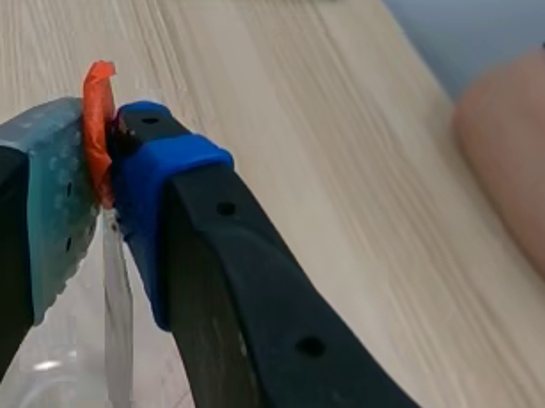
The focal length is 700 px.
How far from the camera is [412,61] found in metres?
0.567

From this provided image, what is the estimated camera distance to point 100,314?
1.062 ft

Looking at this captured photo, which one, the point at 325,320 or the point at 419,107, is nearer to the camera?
the point at 325,320

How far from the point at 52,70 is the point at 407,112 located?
0.255 metres

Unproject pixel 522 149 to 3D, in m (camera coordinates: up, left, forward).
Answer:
(0.035, -0.155, 0.458)

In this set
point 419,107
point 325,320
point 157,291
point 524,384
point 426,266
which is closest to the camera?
point 325,320

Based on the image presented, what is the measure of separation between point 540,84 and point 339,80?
13.4 centimetres

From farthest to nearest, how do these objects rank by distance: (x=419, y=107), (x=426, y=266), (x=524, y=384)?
(x=419, y=107)
(x=426, y=266)
(x=524, y=384)

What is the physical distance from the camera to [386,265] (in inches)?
16.45

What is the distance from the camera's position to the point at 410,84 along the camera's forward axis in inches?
21.44

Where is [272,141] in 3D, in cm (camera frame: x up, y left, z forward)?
(4.1, 0.1, 45.3)

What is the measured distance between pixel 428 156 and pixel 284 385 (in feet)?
1.459

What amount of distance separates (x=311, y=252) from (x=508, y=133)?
160mm

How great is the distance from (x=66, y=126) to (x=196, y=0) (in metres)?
0.440

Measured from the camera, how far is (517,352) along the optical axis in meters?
0.410

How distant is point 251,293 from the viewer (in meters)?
0.076

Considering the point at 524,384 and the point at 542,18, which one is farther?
the point at 542,18

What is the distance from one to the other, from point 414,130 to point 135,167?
42.0 centimetres

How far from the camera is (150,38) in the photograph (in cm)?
47.9

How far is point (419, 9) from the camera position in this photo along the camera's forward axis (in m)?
0.694

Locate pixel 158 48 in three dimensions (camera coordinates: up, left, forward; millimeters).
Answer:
(109, 79, 475)

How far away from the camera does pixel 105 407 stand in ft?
1.009

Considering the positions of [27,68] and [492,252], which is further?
[492,252]
